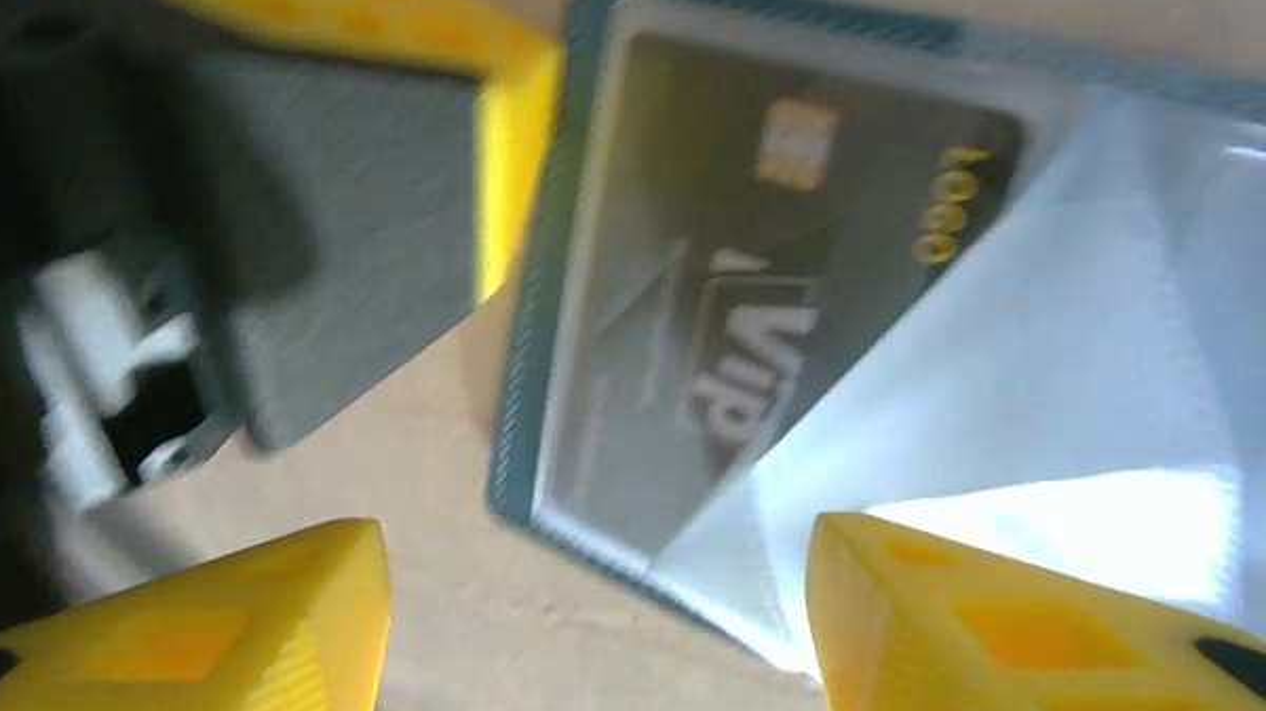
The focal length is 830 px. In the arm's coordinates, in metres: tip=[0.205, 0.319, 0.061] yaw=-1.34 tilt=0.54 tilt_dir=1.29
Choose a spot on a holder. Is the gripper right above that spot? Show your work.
Holder: pixel (551, 351)
Where the gripper would land: (731, 406)
Offset right in the image: about -0.034 m
Offset up in the image: about 0.005 m
Image right, in the arm's axes = (cos(yaw), sin(yaw)) = (cos(-1.34), sin(-1.34)) = (0.229, -0.973)
Image up, in the arm's axes = (-sin(yaw), cos(yaw)) = (0.973, 0.229)
Move = offset right * image right + offset up * image up = -0.034 * (0.229, -0.973) + 0.005 * (0.973, 0.229) = (-0.003, 0.034) m
New position = tip + move = (0.205, 0.319) + (-0.003, 0.034) = (0.202, 0.353) m
Distance to move = sqrt((-0.003)^2 + 0.034^2) = 0.034 m
Lined up (within 0.02 m)? 0.034 >= 0.02, so no
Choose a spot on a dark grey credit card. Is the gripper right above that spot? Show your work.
Dark grey credit card: pixel (760, 298)
Where the gripper would land: (731, 406)
Offset right in the image: about 0.005 m
Offset up in the image: about 0.019 m
Image right, in the arm's axes = (cos(yaw), sin(yaw)) = (cos(-1.34), sin(-1.34)) = (0.229, -0.973)
Image up, in the arm's axes = (-sin(yaw), cos(yaw)) = (0.973, 0.229)
Move = offset right * image right + offset up * image up = 0.005 * (0.229, -0.973) + 0.019 * (0.973, 0.229) = (0.020, -0.001) m
New position = tip + move = (0.205, 0.319) + (0.020, -0.001) = (0.225, 0.318) m
Distance to move = sqrt(0.020^2 + (-0.001)^2) = 0.02002 m
Lined up (within 0.02 m)? 0.02002 >= 0.02, so no
